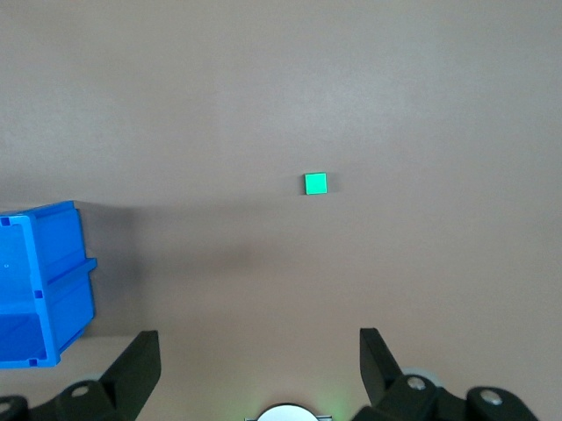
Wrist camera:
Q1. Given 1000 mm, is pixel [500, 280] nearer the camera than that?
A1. yes

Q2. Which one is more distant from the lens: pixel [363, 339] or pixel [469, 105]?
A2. pixel [469, 105]

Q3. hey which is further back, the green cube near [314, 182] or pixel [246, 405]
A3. pixel [246, 405]

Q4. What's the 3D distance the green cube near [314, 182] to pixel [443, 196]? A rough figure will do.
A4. around 246 mm

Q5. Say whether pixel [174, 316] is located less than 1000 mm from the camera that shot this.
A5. yes

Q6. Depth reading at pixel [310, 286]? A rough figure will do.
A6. around 666 mm

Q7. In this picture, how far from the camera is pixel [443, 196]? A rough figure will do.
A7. around 627 mm

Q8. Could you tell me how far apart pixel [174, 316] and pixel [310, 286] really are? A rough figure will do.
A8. around 282 mm

